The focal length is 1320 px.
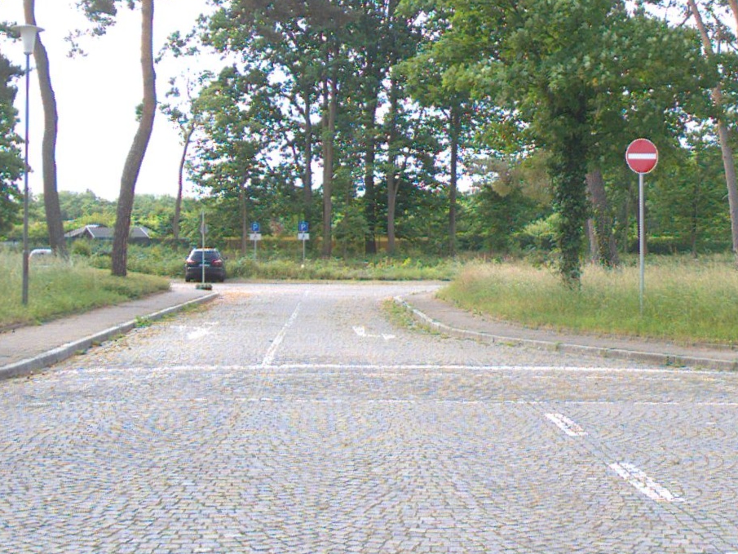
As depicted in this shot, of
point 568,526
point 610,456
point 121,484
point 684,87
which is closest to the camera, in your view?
point 568,526

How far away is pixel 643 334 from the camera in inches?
871

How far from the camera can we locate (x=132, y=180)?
43664mm

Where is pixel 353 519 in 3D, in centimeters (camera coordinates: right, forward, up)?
(-8, 753, -131)

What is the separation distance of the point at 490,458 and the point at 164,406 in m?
4.23

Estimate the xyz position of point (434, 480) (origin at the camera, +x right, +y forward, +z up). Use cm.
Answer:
(43, 867, -128)

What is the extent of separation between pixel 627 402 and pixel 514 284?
16.9 metres

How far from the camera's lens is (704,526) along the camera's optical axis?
7266 millimetres

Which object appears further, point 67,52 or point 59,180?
point 59,180

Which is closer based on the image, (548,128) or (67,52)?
(548,128)

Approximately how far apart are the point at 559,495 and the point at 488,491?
473 mm

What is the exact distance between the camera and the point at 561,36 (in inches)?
1025

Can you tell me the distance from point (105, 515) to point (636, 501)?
3.12 m

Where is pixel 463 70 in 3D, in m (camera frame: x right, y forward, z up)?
(1.87, 25.94, 3.90)

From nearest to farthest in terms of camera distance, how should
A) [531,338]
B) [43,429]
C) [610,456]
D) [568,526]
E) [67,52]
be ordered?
[568,526] < [610,456] < [43,429] < [531,338] < [67,52]

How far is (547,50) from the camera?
27253 millimetres

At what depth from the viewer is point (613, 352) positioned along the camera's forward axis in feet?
67.6

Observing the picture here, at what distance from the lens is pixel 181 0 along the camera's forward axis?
44.8 metres

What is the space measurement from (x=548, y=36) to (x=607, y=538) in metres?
21.3

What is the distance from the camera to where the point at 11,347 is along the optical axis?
1977 centimetres

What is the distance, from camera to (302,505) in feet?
25.5

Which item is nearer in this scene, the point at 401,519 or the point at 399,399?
the point at 401,519

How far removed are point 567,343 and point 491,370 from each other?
16.7 ft
